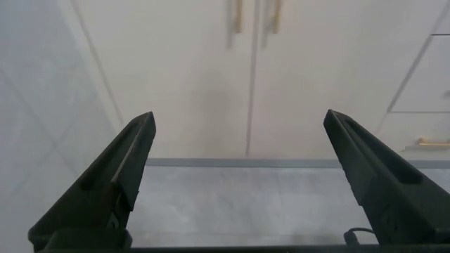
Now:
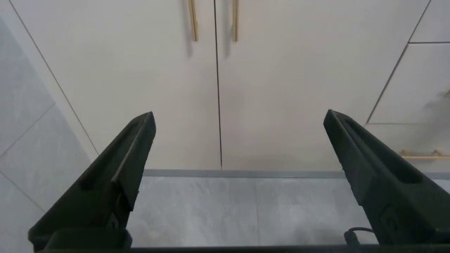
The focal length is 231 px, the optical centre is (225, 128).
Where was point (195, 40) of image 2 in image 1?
[237, 32]
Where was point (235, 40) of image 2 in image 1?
[274, 32]
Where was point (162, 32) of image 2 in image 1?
[207, 24]
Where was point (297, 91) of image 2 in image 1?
[325, 80]
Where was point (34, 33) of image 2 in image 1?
[87, 24]
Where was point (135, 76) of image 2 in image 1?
[176, 66]
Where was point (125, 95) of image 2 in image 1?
[164, 85]
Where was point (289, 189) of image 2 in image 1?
[309, 178]
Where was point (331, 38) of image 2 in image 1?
[362, 30]
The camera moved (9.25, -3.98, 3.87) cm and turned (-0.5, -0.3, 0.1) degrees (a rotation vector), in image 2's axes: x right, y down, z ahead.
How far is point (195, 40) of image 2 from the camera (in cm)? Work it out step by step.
Match in image 1: (237, 32)
Lens distortion: small
With the camera's turn undone = (237, 32) rotated by (0.5, 0.3, -0.1) degrees = (238, 30)
Shift in x = 238 - 195 = 43 px
Pixels from centre = 238 - 225 = 13 px
Depth = (focal length × move right - pixels from centre × move ahead) / shift = (231 × 9.25 - 13 × 3.87) / 43 = (2136.75 - 50.31) / 43 = 2086.44 / 43 = 48.5 cm
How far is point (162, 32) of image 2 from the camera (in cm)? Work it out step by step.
Match in image 1: (207, 24)
Lens distortion: small
With the camera's turn undone = (207, 24) rotated by (0.5, 0.3, -0.1) degrees = (208, 22)
Shift in x = 208 - 162 = 46 px
Pixels from centre = 208 - 225 = -17 px
Depth = (focal length × move right - pixels from centre × move ahead) / shift = (231 × 9.25 - (-17) × 3.87) / 46 = (2136.75 - (-65.79)) / 46 = 2202.54 / 46 = 47.9 cm
